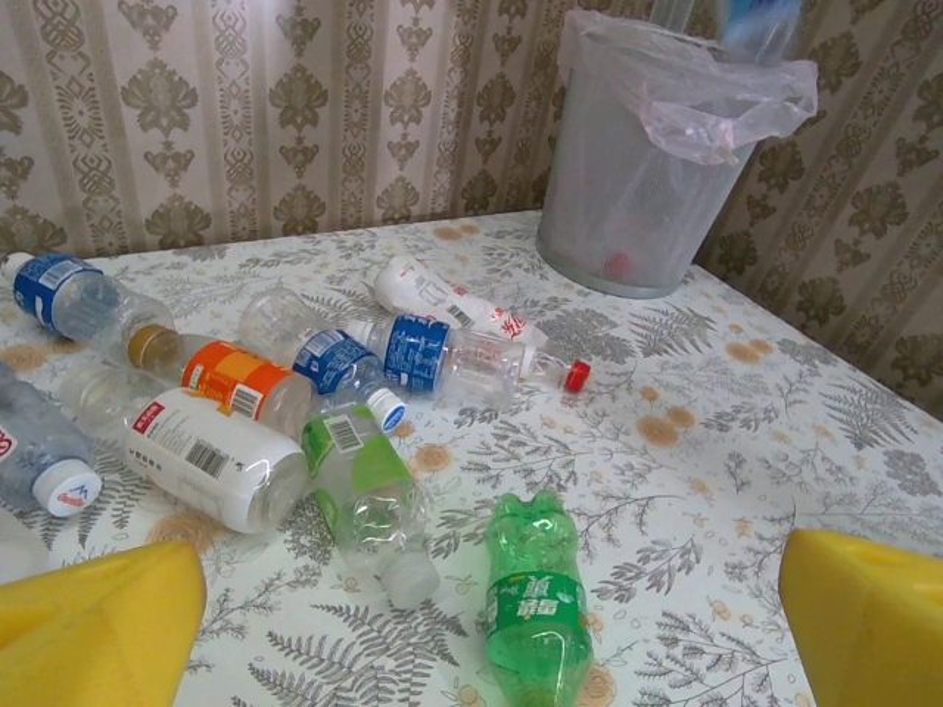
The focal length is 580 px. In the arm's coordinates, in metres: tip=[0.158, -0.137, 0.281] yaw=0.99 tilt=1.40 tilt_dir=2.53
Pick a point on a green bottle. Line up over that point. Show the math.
Green bottle: pixel (531, 604)
Where the gripper would land: below the image
Offset right in the image: about 0.064 m
Offset up in the image: about 0.121 m
Image right, in the arm's axes = (cos(yaw), sin(yaw)) = (cos(0.99), sin(0.99)) = (0.549, 0.836)
Image up, in the arm's axes = (-sin(yaw), cos(yaw)) = (-0.836, 0.549)
Move = offset right * image right + offset up * image up = 0.064 * (0.549, 0.836) + 0.121 * (-0.836, 0.549) = (-0.066, 0.120) m
Target = tip + move = (0.158, -0.137) + (-0.066, 0.120) = (0.092, -0.017) m
Length of the move = sqrt((-0.066)^2 + 0.120^2) = 0.137 m
Already lined up (within 0.02 m)? 0.137 >= 0.02, so no
